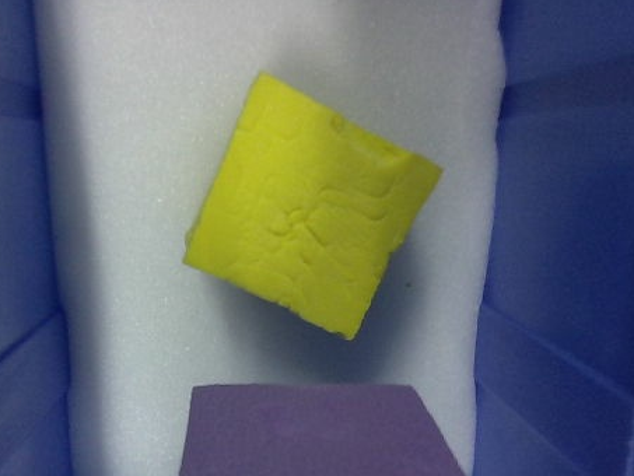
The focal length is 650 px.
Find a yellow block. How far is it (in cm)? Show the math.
Location: (312, 202)
Edge pixels: (263, 297), (350, 122)
Apparent size = √((350 - 263)² + (297 - 122)²) = 195 px
Real size ≈ 5.8 cm
Distance from the camera = focal length × real size / apparent size = 650 × 5.8 / 195 = 19.3 cm
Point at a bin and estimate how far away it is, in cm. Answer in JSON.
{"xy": [592, 311], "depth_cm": 18.5}
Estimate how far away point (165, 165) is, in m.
0.247
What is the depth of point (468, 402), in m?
0.272
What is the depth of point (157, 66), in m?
0.238
